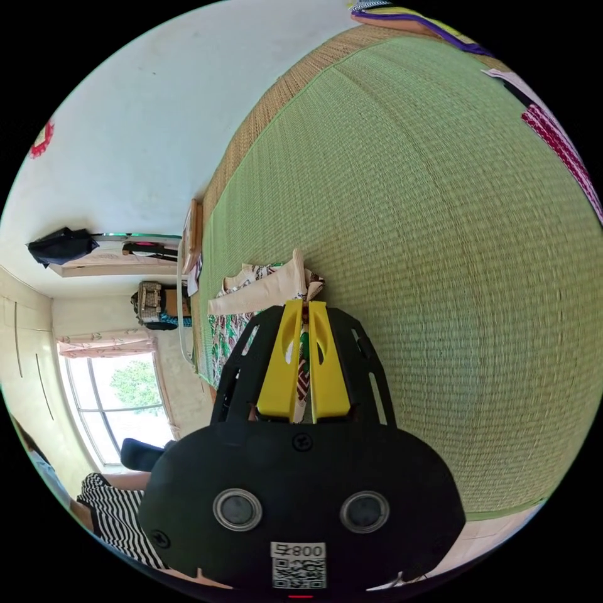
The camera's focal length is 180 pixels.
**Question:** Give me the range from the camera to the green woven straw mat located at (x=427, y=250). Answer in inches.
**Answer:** approx. 6.1 inches

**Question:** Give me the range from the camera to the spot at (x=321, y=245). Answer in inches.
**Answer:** approx. 10.8 inches

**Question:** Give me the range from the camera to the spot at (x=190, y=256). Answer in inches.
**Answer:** approx. 40.0 inches

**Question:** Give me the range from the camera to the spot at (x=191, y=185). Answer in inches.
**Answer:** approx. 35.1 inches

